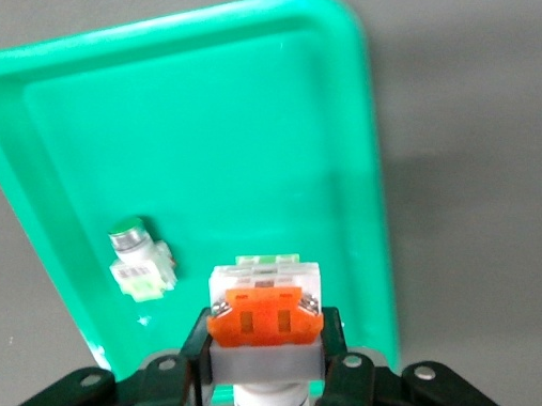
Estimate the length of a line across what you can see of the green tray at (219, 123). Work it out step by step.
Actual span ≈ 26.3 cm
Opposite edges: (17, 216), (379, 173)
Span in the image = √((379 − 17)² + (216 − 173)²) = 365 px
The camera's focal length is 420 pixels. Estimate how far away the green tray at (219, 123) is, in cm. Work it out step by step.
Depth = focal length × actual span ÷ span in the image = 420 × 26.3 ÷ 365 = 30.3 cm
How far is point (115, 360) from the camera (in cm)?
37.0
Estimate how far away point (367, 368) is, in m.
0.12
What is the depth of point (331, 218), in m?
0.32
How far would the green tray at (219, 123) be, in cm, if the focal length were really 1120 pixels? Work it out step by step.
Depth = focal length × actual span ÷ span in the image = 1120 × 26.3 ÷ 365 = 80.7 cm
